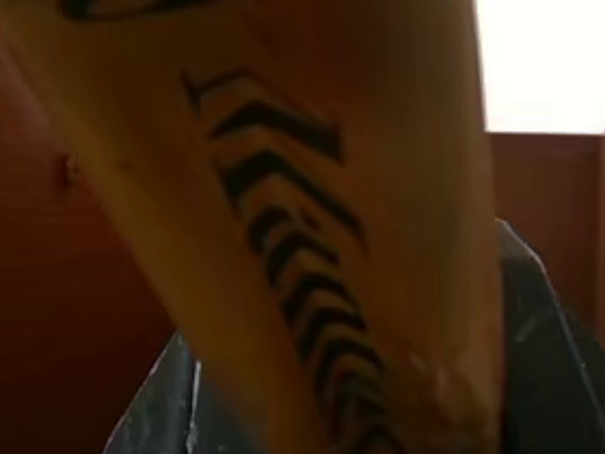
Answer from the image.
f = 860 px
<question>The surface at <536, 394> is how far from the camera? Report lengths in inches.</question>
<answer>approximately 2.6 inches</answer>
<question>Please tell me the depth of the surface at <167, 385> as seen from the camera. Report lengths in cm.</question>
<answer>approximately 7.1 centimetres</answer>
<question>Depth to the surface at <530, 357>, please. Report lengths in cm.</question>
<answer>approximately 7.0 centimetres</answer>
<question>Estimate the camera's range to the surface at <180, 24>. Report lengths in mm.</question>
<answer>approximately 47 millimetres</answer>
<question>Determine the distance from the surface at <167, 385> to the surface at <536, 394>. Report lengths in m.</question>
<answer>approximately 0.030 metres</answer>
